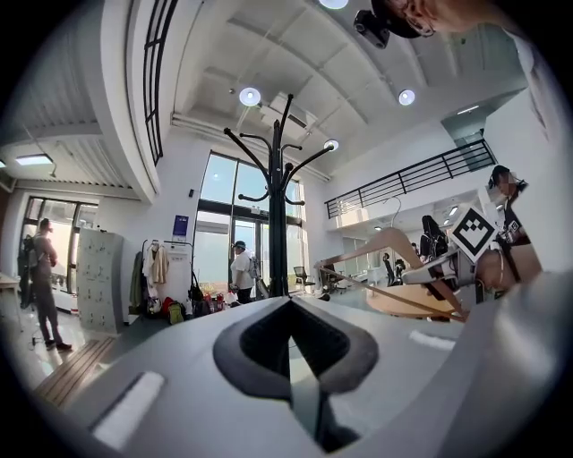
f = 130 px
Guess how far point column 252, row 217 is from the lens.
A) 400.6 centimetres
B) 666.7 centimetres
A
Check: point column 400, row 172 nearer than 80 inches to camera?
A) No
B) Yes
A
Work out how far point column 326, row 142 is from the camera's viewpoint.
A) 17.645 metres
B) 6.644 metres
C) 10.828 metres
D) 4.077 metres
D
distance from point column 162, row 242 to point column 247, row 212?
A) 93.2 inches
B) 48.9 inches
A
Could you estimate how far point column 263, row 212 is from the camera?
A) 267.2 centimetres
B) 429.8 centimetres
B
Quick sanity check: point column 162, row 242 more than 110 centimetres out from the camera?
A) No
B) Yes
B
